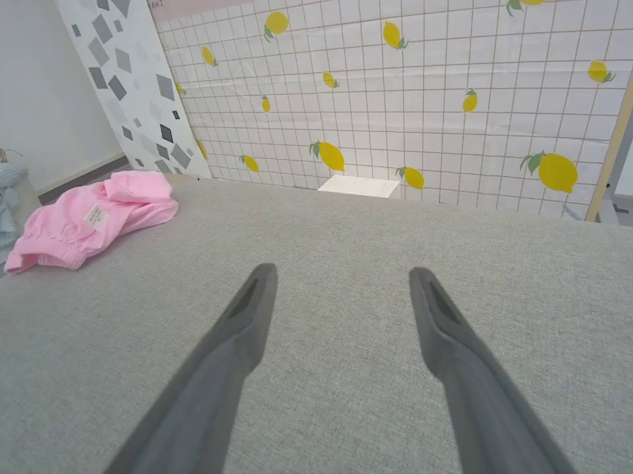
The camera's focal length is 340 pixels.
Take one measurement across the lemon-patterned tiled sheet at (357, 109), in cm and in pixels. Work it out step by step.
Physical size ~ 121.8 cm
Endpoints: (186, 109), (619, 109)
Size in the image = 619 - 186 = 433 px
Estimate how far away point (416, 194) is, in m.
0.94
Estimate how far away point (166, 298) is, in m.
0.32
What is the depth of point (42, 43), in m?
1.50
